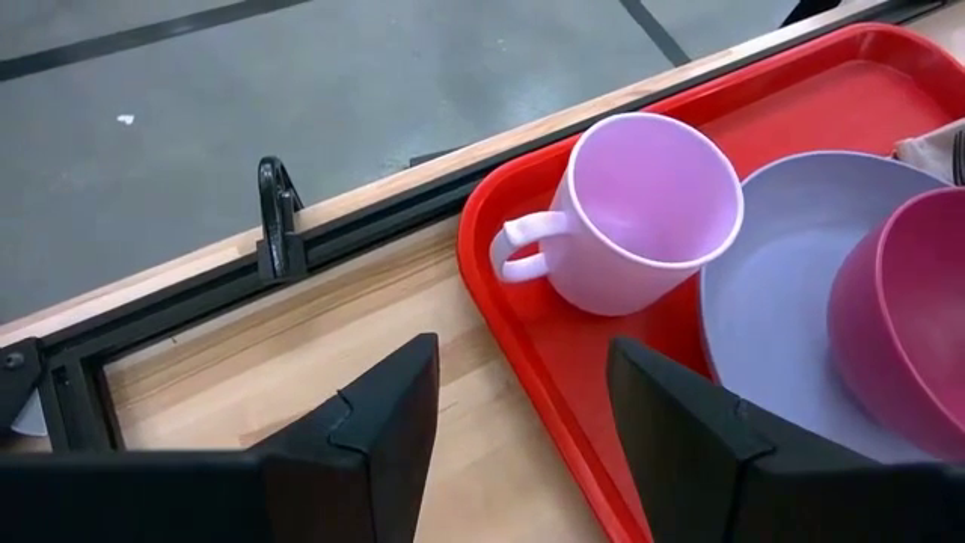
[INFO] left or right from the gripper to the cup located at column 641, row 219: right
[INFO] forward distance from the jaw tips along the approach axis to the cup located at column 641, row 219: 20 cm
